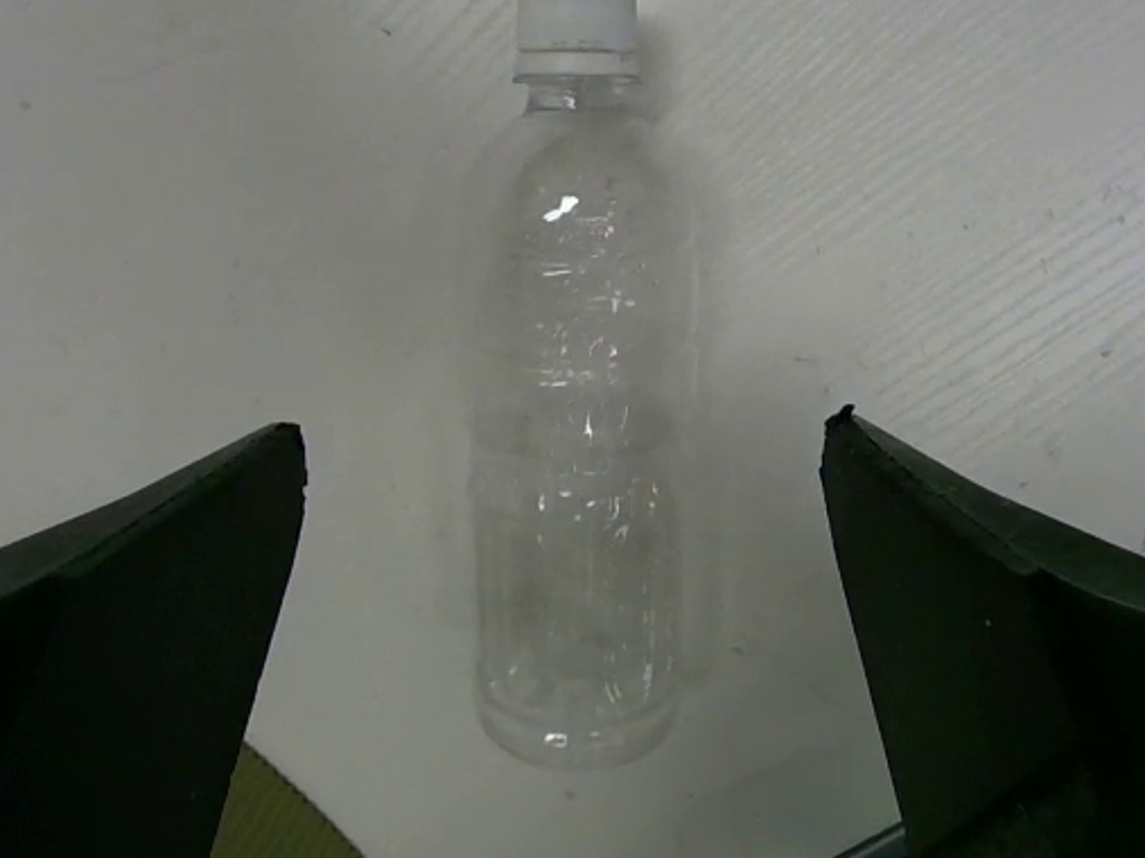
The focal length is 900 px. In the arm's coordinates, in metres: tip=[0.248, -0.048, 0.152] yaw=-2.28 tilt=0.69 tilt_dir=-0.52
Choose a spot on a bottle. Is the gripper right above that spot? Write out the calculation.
Bottle: at (581, 258)
Spot straight below the gripper: (641, 306)
Error right in the image: about -0.018 m
Error up in the image: about 0.015 m
Image right, in the arm's axes = (cos(yaw), sin(yaw)) = (cos(-2.28), sin(-2.28)) = (-0.651, -0.759)
Image up, in the arm's axes = (-sin(yaw), cos(yaw)) = (0.759, -0.651)
Move = error right * image right + error up * image up = -0.018 * (-0.651, -0.759) + 0.015 * (0.759, -0.651) = (0.023, 0.004) m
Target = tip + move = (0.248, -0.048) + (0.023, 0.004) = (0.271, -0.044) m
Length of the move = sqrt(0.023^2 + 0.004^2) = 0.023 m
Lined up (within 0.02 m)? 0.023 >= 0.02, so no
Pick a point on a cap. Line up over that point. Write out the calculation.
Cap: at (577, 28)
Spot straight below the gripper: (641, 306)
Error right in the image: about -0.011 m
Error up in the image: about 0.075 m
Image right, in the arm's axes = (cos(yaw), sin(yaw)) = (cos(-2.28), sin(-2.28)) = (-0.651, -0.759)
Image up, in the arm's axes = (-sin(yaw), cos(yaw)) = (0.759, -0.651)
Move = error right * image right + error up * image up = -0.011 * (-0.651, -0.759) + 0.075 * (0.759, -0.651) = (0.064, -0.040) m
Target = tip + move = (0.248, -0.048) + (0.064, -0.040) = (0.312, -0.088) m
Length of the move = sqrt(0.064^2 + (-0.040)^2) = 0.075 m
Lined up before the move (within 0.02 m)? 0.075 >= 0.02, so no
